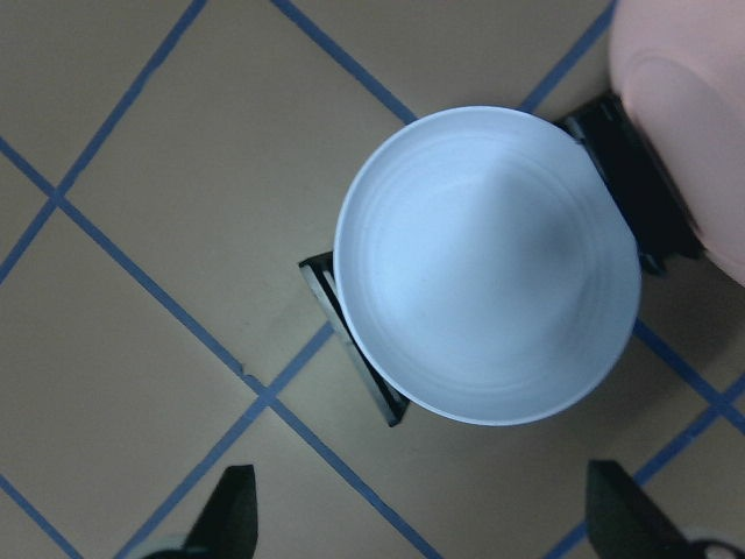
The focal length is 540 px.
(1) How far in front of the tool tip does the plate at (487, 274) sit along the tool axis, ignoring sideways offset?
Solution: 227 millimetres
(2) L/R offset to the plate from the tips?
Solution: 65 millimetres right
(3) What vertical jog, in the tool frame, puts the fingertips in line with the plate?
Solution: 37 millimetres up
